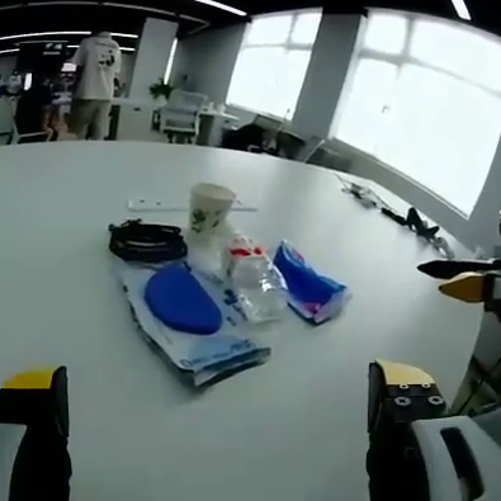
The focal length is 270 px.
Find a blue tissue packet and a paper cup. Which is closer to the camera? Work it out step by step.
Blue tissue packet: pixel (317, 297), depth ≈ 35.7 cm
Paper cup: pixel (211, 201), depth ≈ 40.0 cm
Depths: 35.7 < 40.0
Closer to the camera: blue tissue packet
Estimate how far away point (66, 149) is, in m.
0.743
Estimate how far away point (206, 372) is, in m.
0.222
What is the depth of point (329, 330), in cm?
32.9
